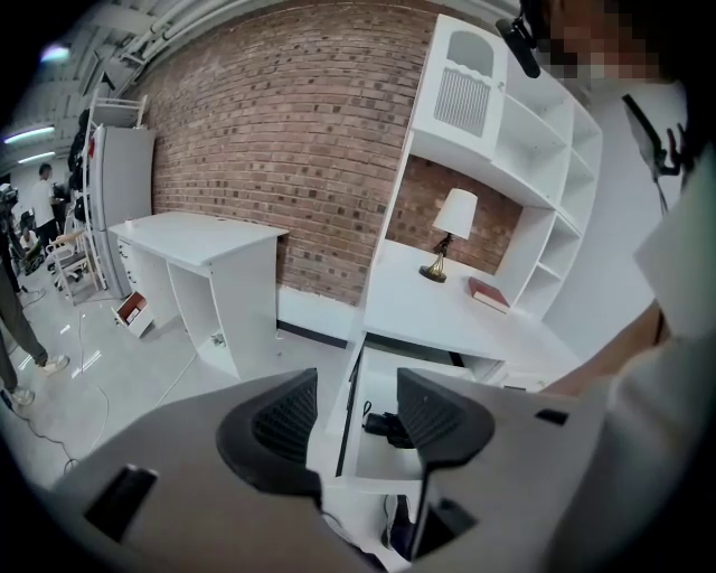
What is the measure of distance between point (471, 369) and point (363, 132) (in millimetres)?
1112

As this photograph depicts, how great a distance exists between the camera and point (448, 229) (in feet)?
1.92

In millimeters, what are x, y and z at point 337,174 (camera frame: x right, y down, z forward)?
(-101, -584, 789)

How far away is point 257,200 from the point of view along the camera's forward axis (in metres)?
0.89

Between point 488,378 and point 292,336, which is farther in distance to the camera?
point 292,336

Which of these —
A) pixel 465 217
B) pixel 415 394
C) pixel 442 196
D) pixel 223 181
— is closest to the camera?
pixel 415 394

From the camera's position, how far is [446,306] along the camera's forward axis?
0.51m

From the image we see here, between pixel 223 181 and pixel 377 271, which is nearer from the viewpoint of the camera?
pixel 377 271

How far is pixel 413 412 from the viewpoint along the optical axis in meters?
0.08

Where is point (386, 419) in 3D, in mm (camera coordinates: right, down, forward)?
(58, 262, 279)

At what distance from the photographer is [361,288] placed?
106.3 cm

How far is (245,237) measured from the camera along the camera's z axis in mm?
698

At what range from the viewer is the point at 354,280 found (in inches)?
41.16

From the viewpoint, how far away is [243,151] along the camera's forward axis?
2.495ft

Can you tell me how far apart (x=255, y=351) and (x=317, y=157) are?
1.20 metres

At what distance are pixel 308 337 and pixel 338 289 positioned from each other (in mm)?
485

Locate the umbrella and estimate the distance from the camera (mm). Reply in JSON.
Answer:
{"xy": [385, 425], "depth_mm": 268}

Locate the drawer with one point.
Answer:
[368,471]

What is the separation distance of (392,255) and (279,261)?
0.72 m
